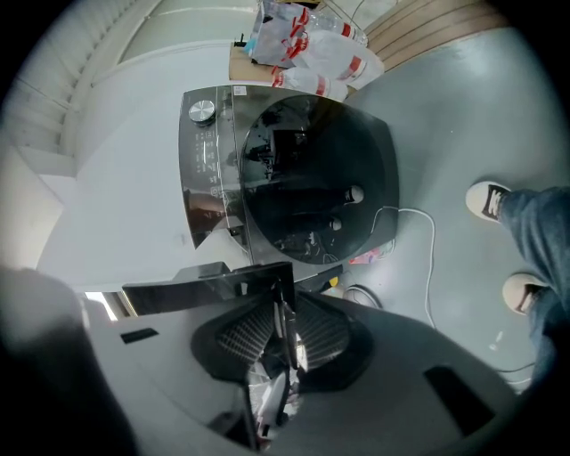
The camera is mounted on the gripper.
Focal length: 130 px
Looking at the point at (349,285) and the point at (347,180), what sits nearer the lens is the point at (347,180).
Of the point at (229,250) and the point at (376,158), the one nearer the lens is the point at (376,158).
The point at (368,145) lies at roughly 48.3 cm from the camera.
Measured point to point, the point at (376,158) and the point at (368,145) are 6.5 cm apart.
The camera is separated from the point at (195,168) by 25.4 cm.
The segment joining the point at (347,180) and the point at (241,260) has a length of 97.2 cm.
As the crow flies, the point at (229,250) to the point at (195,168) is 88.6 cm.
